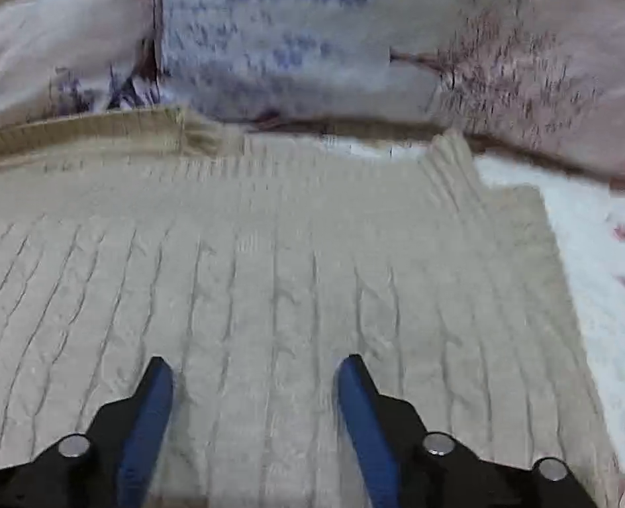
Say the depth of the spot at x=103, y=250. Round it. Answer: 15 centimeters
Of the two, the spot at x=473, y=66 and the spot at x=445, y=373, which one is farther back? Answer: The spot at x=473, y=66
When you look at this picture and think about how far things are from the camera, which would you say is nearer, the spot at x=370, y=333 or the spot at x=49, y=175? Answer: The spot at x=370, y=333
How far back from the lens is the spot at x=377, y=94? Round it. Answer: 22 centimeters
Distance between the spot at x=103, y=250 and the spot at x=445, y=373 please
Round it. Answer: 13 centimeters
What's the range from the camera to the spot at x=30, y=151? Round it. Answer: 21 centimeters
